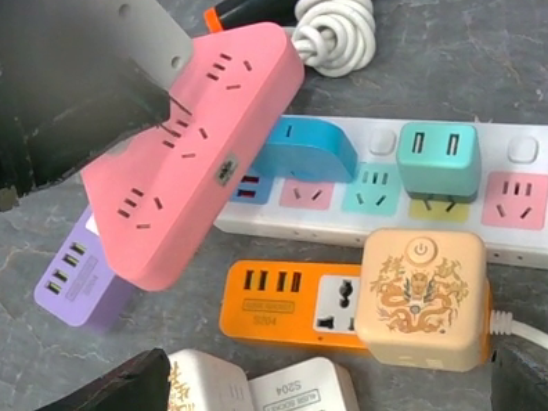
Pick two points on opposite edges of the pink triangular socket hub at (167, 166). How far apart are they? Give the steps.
Real size: about 14.3 cm
Endpoints: (107, 260), (259, 23)
Size in the image = sqrt((259 - 107)^2 + (260 - 23)^2) = 282 px
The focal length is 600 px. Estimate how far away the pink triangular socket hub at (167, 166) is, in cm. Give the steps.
Distance from the camera = focal length * real size / size in the image = 600 * 14.3 / 282 = 30.4 cm
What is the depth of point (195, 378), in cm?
29.1
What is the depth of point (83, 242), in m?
0.411
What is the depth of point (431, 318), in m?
0.266
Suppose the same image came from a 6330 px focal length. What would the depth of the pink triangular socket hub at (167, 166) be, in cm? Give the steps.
Distance from the camera = focal length * real size / size in the image = 6330 * 14.3 / 282 = 321.0 cm
